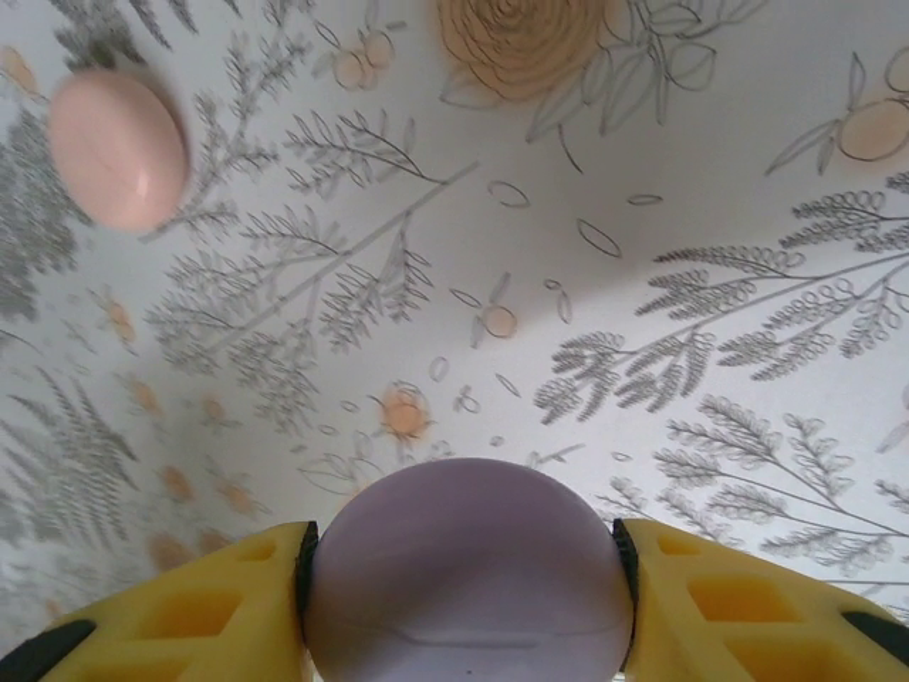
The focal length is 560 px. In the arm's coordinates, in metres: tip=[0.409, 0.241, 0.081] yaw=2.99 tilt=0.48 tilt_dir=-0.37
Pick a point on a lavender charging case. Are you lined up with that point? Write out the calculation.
Lavender charging case: at (469, 561)
Going straight down, the gripper lands at: (465, 551)
Error right in the image ≈ 0.008 m
Error up in the image ≈ 0.012 m
Image right, in the arm's axes = (cos(yaw), sin(yaw)) = (cos(2.99), sin(2.99)) = (-0.989, 0.151)
Image up, in the arm's axes = (-sin(yaw), cos(yaw)) = (-0.151, -0.989)
Move = error right * image right + error up * image up = 0.008 * (-0.989, 0.151) + 0.012 * (-0.151, -0.989) = (-0.010, -0.011) m
Target = tip + move = (0.409, 0.241) + (-0.010, -0.011) = (0.399, 0.230) m
Distance to move = sqrt((-0.010)^2 + (-0.011)^2) = 0.015 m
Lined up (within 0.02 m)? 0.015 < 0.02, so yes
